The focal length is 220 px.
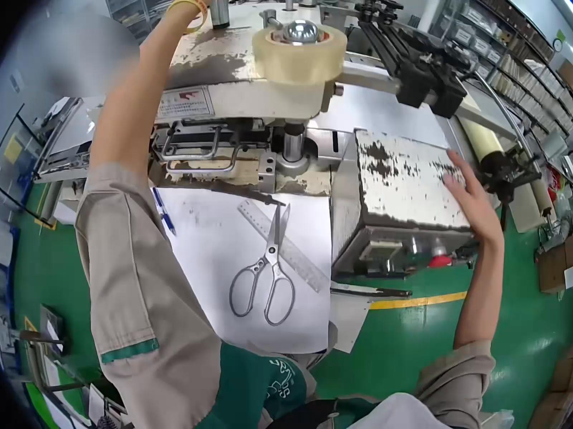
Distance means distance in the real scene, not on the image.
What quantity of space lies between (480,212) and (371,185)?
0.160m

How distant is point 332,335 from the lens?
0.568 meters

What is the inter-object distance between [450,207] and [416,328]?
1.334 m

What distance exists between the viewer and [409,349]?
111.9 centimetres

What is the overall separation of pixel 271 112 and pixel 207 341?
0.288m

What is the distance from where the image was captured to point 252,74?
0.794ft

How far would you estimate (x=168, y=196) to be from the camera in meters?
0.429

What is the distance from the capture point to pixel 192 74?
25.3cm

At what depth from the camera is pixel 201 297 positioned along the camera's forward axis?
351mm

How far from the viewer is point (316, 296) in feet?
1.163

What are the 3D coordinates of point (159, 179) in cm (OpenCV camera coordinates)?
(-29.5, -8.0, 44.5)

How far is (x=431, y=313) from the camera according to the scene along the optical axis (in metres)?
1.178

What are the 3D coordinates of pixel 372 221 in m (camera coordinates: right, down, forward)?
(0.095, 0.008, 0.234)

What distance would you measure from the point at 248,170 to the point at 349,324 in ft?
2.715

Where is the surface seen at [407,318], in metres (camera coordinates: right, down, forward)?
(0.765, 0.676, 1.151)

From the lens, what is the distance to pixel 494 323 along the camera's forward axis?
7.19 inches
